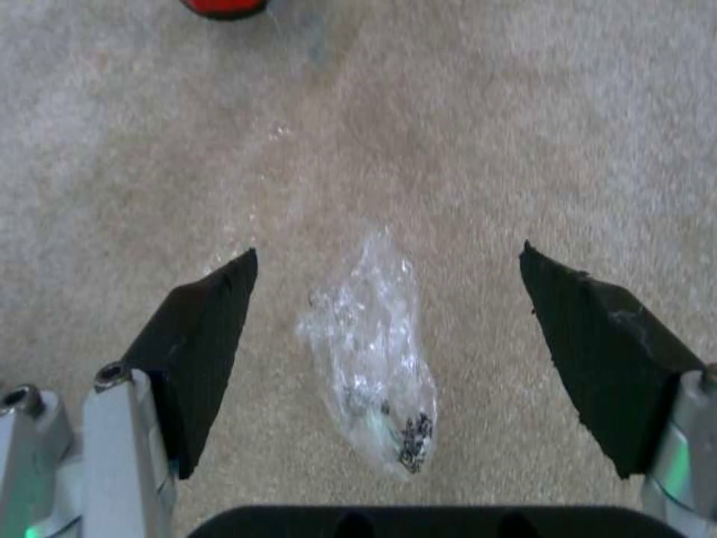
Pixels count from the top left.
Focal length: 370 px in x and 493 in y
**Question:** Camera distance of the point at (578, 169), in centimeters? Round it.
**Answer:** 31

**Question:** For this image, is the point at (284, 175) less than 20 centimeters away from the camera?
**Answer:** no

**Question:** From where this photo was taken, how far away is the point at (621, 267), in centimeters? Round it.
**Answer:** 28

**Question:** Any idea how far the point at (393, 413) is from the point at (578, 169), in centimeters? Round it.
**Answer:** 23

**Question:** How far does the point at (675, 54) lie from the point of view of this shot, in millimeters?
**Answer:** 342

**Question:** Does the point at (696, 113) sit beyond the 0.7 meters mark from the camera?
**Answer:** no

